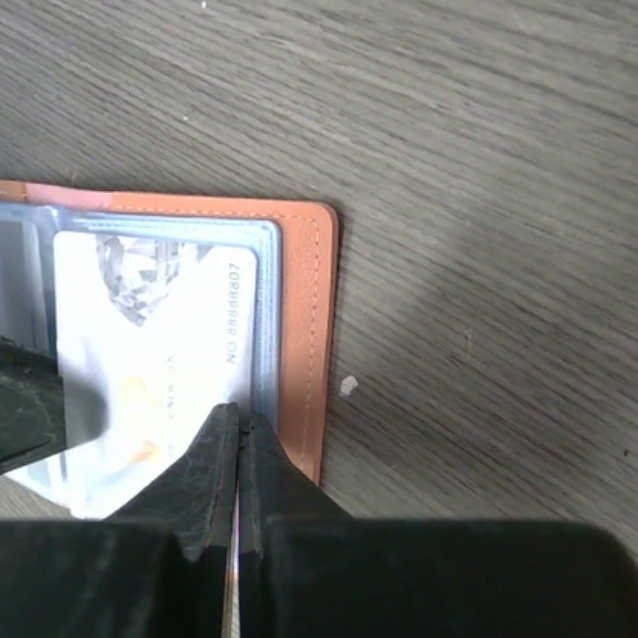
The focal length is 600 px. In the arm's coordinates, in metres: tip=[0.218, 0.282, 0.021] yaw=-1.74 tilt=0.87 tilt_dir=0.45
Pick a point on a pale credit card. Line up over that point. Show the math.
Pale credit card: pixel (153, 312)
Going straight down, the gripper lands at: (255, 416)
Gap right in the picture ≈ -0.020 m
Gap up in the picture ≈ 0.027 m
Picture right, in the arm's axes = (cos(yaw), sin(yaw)) = (cos(-1.74), sin(-1.74)) = (-0.168, -0.986)
Picture up, in the arm's axes = (-sin(yaw), cos(yaw)) = (0.986, -0.168)
Move = gap right × picture right + gap up × picture up = -0.020 × (-0.168, -0.986) + 0.027 × (0.986, -0.168) = (0.030, 0.015) m
Target = tip + move = (0.218, 0.282) + (0.030, 0.015) = (0.248, 0.297) m
Distance to move = √(0.030² + 0.015²) = 0.034 m
Lined up to begin with (within 0.02 m)? 0.034 ≥ 0.02, so no
